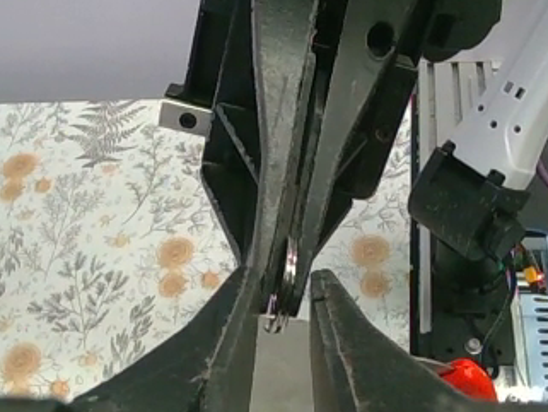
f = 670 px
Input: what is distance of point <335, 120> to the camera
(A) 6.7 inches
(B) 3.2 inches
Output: A
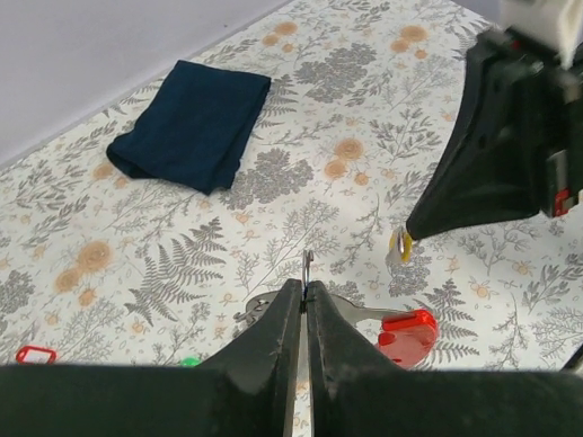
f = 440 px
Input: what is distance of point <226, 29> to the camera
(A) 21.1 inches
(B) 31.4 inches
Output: B
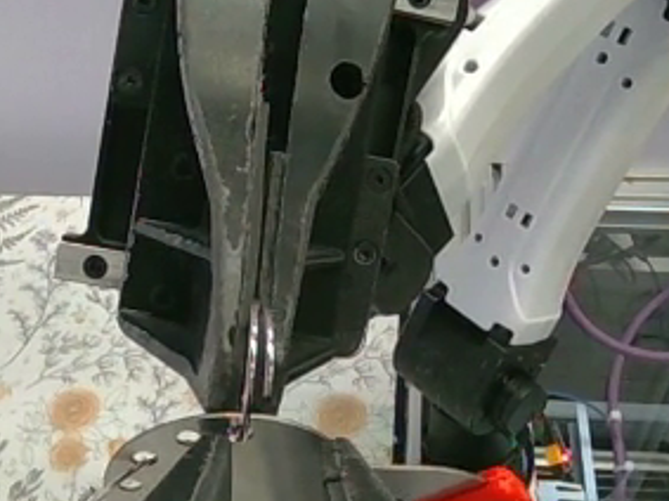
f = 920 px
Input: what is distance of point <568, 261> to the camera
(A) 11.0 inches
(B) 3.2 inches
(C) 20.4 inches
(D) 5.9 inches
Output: C
